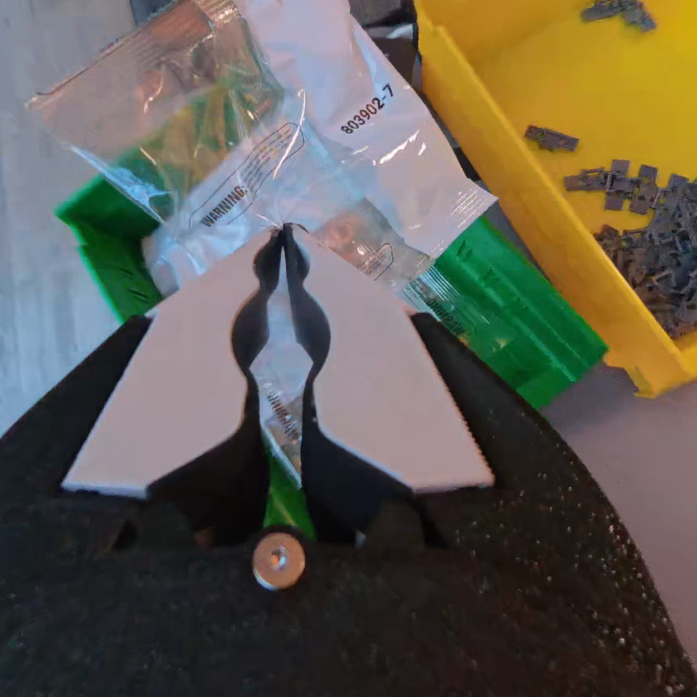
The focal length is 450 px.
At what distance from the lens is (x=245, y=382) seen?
0.264 ft

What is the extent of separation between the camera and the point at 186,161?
5.11 inches

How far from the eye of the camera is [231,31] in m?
0.125

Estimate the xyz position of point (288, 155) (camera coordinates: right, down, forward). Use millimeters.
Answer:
(-22, -67, 144)

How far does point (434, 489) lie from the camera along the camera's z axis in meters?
0.070

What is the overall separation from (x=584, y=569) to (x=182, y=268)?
0.303 m

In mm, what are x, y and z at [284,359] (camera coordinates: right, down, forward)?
(-46, 4, 301)

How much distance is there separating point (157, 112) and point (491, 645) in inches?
5.63

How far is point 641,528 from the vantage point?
340 millimetres

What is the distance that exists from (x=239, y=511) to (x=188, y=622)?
0.222 meters

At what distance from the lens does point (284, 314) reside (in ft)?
0.872

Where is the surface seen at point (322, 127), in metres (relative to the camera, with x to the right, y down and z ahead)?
(-0.010, -0.078, 0.146)

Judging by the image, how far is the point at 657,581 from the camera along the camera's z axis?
337 mm

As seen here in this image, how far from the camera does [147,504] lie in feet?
0.206

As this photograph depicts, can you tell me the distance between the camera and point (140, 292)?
0.307m
